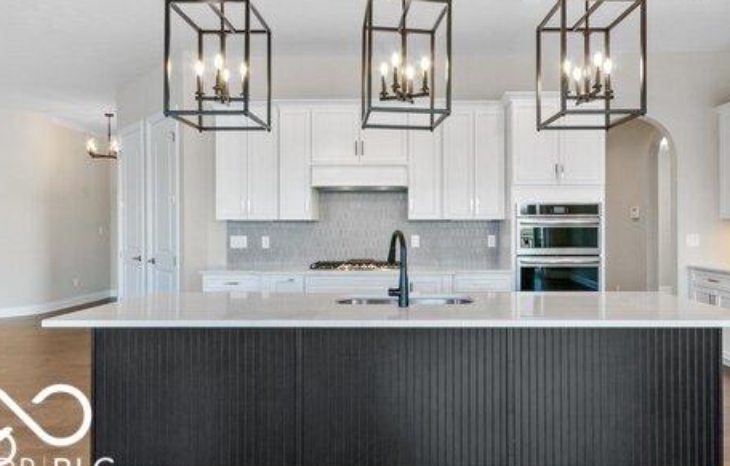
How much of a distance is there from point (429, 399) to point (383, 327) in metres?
0.43

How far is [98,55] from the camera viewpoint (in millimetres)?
5662

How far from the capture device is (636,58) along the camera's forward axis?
5.43m

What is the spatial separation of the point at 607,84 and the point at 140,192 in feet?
17.9

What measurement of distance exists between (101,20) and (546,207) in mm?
4061

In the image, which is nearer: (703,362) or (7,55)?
(703,362)

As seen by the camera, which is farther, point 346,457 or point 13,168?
point 13,168

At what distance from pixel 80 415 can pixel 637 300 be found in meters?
3.69

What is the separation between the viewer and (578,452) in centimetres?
275

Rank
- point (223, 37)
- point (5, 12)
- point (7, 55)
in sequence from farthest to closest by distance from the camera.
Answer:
1. point (7, 55)
2. point (5, 12)
3. point (223, 37)

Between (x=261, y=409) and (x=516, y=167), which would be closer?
(x=261, y=409)

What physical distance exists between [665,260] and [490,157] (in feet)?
12.1

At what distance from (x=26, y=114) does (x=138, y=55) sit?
3747 millimetres

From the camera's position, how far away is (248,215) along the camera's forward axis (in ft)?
17.8

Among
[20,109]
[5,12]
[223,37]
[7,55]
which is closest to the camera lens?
[223,37]

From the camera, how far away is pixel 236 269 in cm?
539

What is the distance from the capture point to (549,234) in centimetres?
501

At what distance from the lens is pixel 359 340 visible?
2.81m

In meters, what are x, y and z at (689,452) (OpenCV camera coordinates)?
(1.54, 1.04, 2.72)

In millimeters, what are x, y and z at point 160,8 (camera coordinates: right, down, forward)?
(-1580, -1744, 4453)

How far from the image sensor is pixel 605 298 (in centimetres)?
314

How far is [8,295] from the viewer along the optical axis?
837 cm

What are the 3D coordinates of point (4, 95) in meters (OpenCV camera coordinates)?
(-4.54, -1.75, 7.39)
